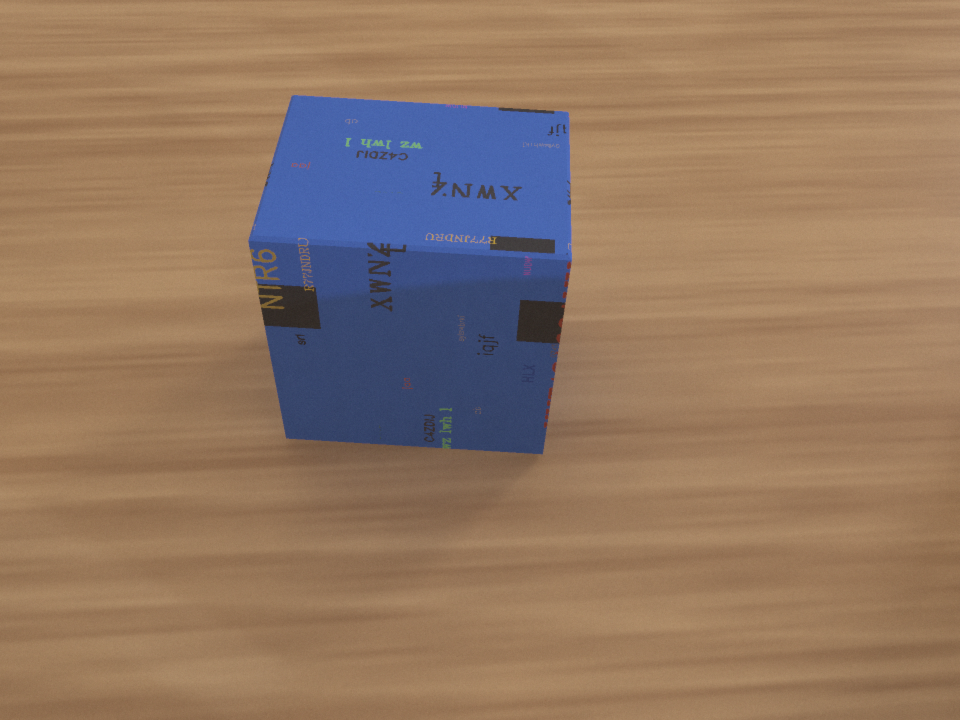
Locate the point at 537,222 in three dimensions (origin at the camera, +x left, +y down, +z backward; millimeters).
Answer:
(-12, -27, -195)

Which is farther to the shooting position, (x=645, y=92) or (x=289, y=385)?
(x=645, y=92)

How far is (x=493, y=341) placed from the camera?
0.684 ft

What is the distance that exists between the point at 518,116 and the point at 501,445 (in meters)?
0.078

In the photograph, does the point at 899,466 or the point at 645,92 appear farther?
the point at 645,92

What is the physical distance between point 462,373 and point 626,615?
0.210 feet

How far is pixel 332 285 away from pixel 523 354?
44mm

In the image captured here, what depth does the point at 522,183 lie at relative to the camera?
20.3 centimetres

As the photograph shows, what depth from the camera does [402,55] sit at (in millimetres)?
352

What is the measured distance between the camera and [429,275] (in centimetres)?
19.5

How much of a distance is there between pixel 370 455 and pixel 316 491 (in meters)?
0.016

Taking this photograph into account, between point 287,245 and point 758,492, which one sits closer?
point 287,245

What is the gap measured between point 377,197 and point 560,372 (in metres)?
0.081

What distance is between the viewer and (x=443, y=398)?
22.4 centimetres

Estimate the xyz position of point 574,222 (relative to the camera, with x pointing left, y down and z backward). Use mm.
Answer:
(-29, -42, -296)

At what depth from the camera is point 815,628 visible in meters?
0.213

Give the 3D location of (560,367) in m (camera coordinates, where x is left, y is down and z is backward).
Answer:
(-0.021, 0.002, -0.259)

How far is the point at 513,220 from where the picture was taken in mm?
195

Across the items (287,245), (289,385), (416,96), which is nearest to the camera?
(287,245)

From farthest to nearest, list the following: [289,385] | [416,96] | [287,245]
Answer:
[416,96] > [289,385] > [287,245]

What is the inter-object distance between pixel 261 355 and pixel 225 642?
80mm

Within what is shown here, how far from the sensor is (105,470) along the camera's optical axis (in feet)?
0.762

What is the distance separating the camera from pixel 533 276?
19.3 cm
